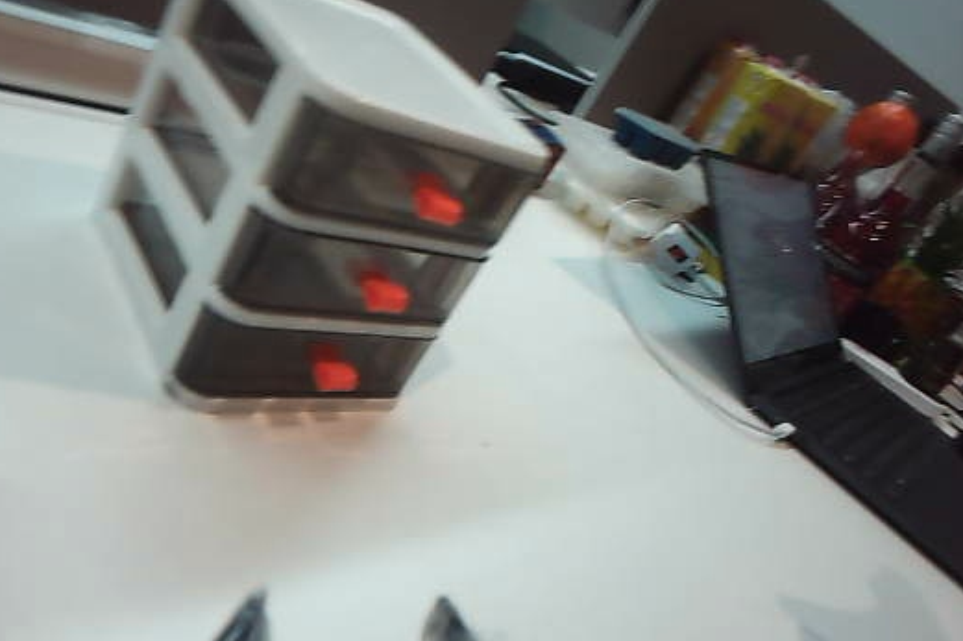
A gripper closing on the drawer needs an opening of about 40 mm.
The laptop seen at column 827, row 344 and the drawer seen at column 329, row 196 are 702 mm apart.
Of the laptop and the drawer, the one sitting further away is the laptop.
